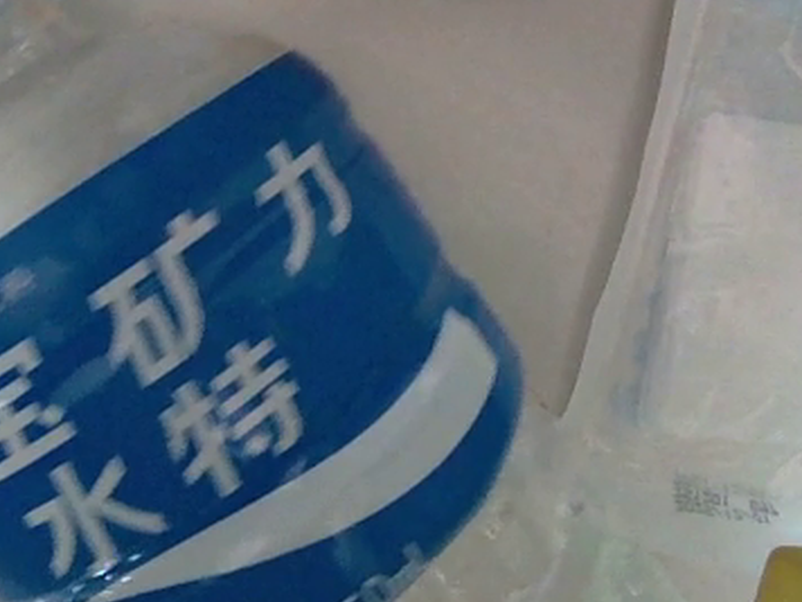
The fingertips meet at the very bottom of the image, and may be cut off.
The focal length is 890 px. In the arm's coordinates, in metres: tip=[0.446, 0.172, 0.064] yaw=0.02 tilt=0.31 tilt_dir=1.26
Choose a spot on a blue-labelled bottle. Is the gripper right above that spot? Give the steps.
Blue-labelled bottle: pixel (183, 406)
Where the gripper would land: (323, 585)
Offset right in the image ~ -0.013 m
Offset up in the image ~ 0.025 m
Image right, in the arm's axes = (cos(yaw), sin(yaw)) = (cos(0.02), sin(0.02)) = (1.000, 0.020)
Image up, in the arm's axes = (-sin(yaw), cos(yaw)) = (-0.020, 1.000)
Move = offset right * image right + offset up * image up = -0.013 * (1.000, 0.020) + 0.025 * (-0.020, 1.000) = (-0.013, 0.025) m
Goal = tip + move = (0.446, 0.172) + (-0.013, 0.025) = (0.433, 0.197) m
Distance to move = sqrt((-0.013)**2 + 0.025**2) = 0.028 m
Lined up (within 0.02 m)? 0.028 >= 0.02, so no
